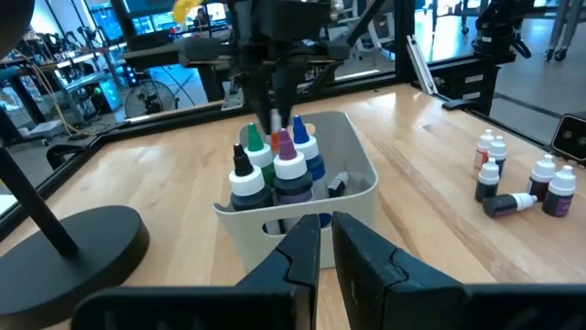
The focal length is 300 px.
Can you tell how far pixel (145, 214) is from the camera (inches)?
about 15 inches

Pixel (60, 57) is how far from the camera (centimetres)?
about 364 centimetres

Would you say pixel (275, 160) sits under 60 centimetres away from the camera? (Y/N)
Y

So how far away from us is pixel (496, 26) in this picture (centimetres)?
about 68 centimetres

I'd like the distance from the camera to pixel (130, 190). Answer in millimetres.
about 460 millimetres

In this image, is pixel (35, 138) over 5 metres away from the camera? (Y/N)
N

